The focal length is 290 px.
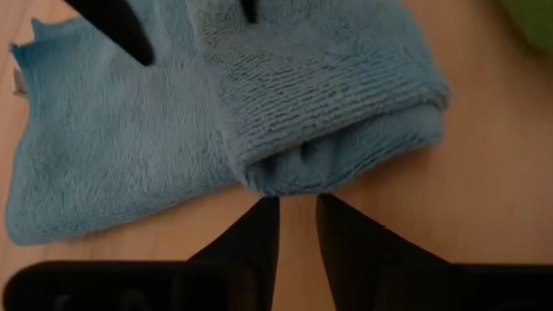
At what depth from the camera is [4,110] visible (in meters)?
0.203

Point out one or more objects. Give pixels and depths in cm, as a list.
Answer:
- sky blue towel [255, 110]: 10.1 cm

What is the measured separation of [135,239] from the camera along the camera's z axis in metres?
0.141

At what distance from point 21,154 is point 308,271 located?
0.586 feet

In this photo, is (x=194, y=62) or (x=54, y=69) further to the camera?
(x=54, y=69)

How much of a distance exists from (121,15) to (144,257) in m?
0.105

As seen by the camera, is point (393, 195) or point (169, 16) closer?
point (393, 195)

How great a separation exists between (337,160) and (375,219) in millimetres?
31

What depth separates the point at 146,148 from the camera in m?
0.148

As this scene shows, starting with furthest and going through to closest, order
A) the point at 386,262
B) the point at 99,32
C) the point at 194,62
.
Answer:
1. the point at 99,32
2. the point at 194,62
3. the point at 386,262

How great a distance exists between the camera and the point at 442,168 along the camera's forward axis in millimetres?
112

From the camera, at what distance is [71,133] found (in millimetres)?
168

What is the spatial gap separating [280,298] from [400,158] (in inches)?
2.93

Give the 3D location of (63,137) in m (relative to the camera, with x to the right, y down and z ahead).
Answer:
(-0.124, -0.010, 0.168)

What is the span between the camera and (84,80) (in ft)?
0.587

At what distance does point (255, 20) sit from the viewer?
11.6 cm

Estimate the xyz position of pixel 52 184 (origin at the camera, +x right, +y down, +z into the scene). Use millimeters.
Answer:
(-122, 16, 157)

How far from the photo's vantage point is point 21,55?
0.188 m
